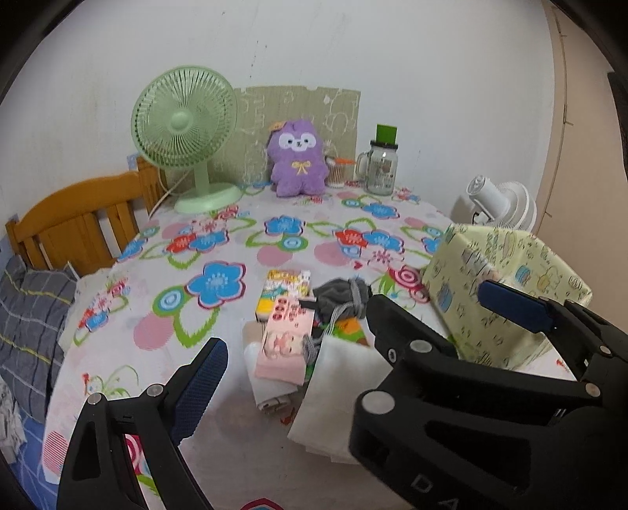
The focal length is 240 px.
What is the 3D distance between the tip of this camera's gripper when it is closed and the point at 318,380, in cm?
5.3

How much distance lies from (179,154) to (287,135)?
27.3 cm

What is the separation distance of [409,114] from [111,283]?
862mm

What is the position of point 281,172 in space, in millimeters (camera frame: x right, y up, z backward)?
(-82, 239, -529)

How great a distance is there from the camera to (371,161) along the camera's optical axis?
55.8cm

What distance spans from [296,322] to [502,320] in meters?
0.185

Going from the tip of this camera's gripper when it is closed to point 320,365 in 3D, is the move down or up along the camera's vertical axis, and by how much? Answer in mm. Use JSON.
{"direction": "down", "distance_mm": 32}

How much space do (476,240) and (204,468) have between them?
36.5 cm

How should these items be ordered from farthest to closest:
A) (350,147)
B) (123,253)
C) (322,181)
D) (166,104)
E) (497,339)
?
(350,147)
(322,181)
(123,253)
(166,104)
(497,339)

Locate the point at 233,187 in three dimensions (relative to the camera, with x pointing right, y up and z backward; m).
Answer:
(-0.210, 0.220, -0.558)

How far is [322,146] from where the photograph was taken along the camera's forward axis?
56.8 cm

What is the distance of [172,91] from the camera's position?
282 millimetres

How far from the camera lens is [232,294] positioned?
286 millimetres

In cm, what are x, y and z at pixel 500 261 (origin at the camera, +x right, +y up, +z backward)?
(26.9, 1.9, -27.9)

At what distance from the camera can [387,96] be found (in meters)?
0.553

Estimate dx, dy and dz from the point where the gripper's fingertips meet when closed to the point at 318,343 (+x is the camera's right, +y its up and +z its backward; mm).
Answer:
(2, -24, -67)

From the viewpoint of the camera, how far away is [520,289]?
0.288 meters

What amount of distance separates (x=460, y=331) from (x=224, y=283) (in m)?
0.289

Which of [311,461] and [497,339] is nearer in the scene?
[311,461]

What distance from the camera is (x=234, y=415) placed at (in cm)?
16.9

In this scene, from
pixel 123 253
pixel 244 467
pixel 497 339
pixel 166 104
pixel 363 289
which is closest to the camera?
pixel 244 467

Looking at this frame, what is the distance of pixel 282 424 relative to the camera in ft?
0.548

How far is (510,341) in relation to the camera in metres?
0.148

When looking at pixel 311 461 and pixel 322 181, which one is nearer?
pixel 311 461

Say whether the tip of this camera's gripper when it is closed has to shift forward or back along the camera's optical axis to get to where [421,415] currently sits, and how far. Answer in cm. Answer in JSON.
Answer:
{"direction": "back", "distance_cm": 8.3}

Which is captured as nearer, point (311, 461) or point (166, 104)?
point (311, 461)

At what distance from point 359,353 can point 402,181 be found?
0.723 m
